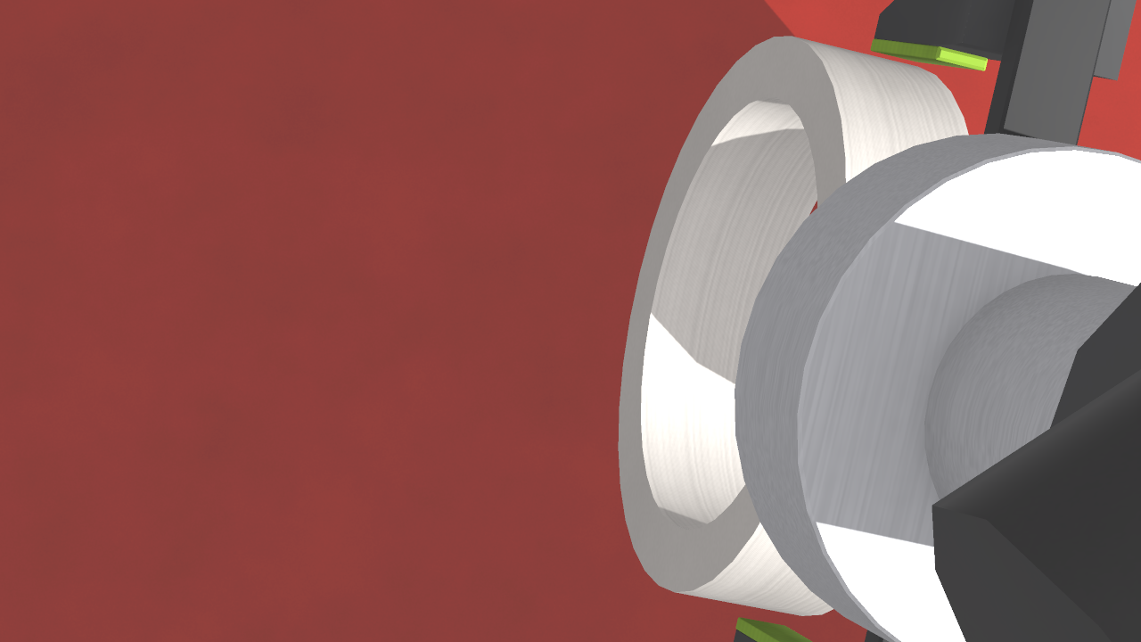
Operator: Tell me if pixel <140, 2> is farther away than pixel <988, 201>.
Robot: Yes.
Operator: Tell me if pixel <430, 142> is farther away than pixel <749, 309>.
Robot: Yes.
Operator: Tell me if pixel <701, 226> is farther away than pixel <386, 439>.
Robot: No.
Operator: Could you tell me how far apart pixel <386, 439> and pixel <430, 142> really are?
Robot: Looks like 13 centimetres.
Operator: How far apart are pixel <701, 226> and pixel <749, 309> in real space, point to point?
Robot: It's about 2 centimetres.
